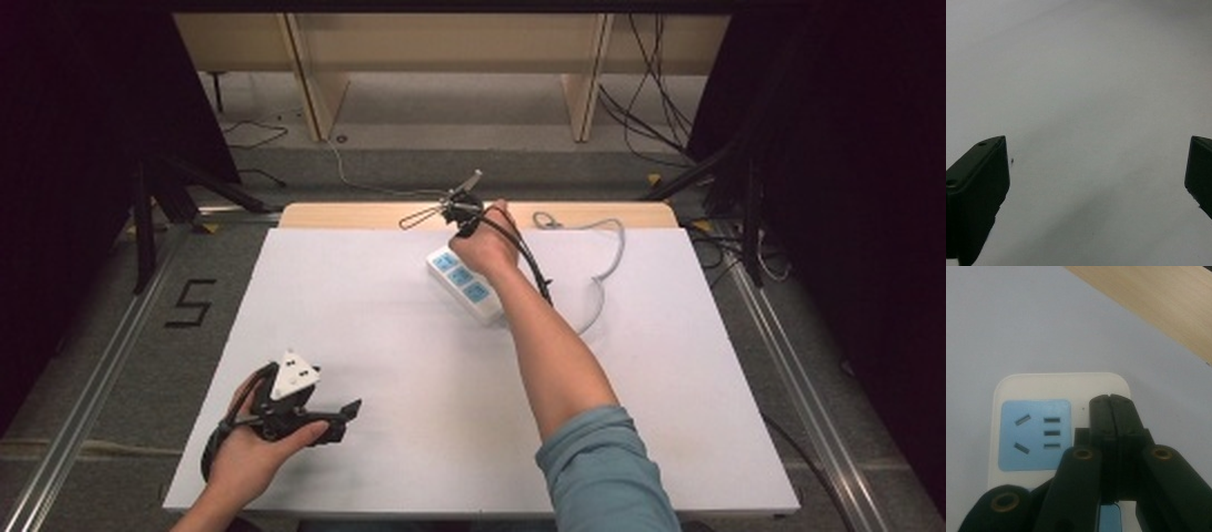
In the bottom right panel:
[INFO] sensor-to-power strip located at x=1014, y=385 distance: 12.6 centimeters.
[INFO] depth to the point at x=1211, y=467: 14.6 centimeters.
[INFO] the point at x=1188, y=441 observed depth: 15.0 centimeters.
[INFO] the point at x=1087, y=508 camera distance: 5.2 centimeters.
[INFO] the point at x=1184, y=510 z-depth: 5.0 centimeters.
